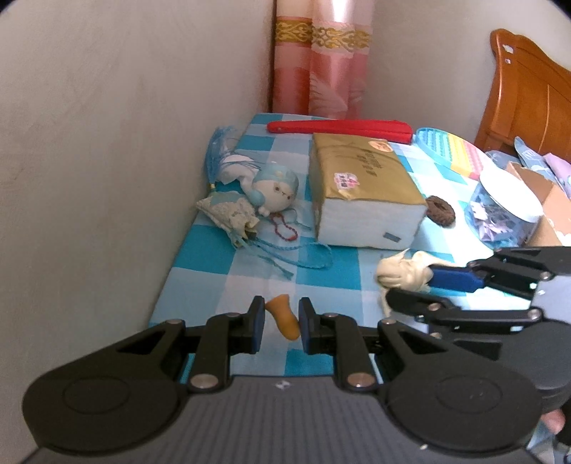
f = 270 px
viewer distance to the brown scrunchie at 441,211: 11.2 inches
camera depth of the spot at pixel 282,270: 8.9 inches
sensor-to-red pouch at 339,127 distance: 17.3 inches
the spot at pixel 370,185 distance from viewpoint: 8.5 inches
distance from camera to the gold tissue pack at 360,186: 8.4 inches
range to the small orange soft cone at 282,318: 5.6 inches
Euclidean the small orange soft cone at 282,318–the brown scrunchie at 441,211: 10.0 inches
